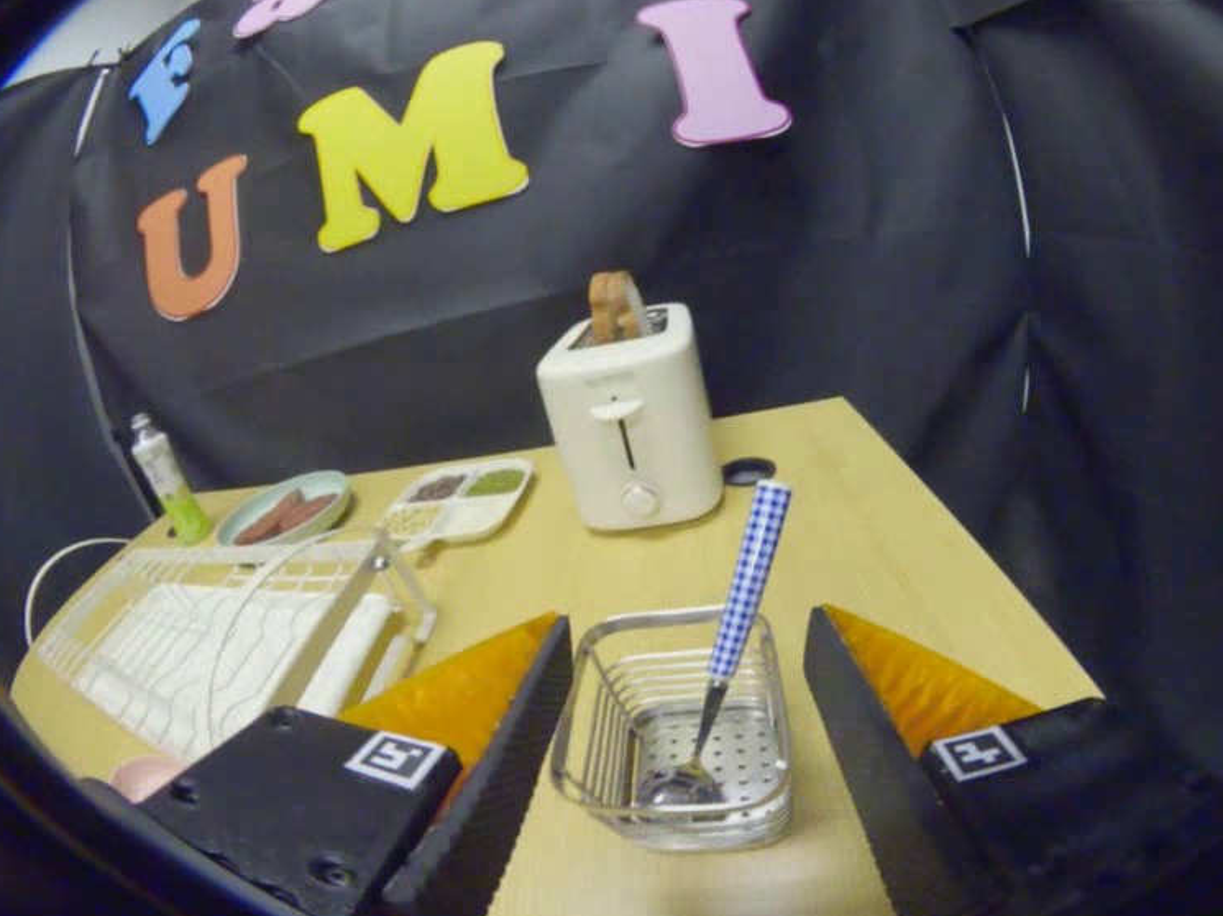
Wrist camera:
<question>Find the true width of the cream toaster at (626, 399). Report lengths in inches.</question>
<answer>4.8</answer>
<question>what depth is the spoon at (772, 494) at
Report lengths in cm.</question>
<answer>16.6</answer>
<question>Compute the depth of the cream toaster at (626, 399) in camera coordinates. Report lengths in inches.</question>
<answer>14.7</answer>
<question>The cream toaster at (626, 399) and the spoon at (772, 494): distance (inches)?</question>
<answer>8.7</answer>
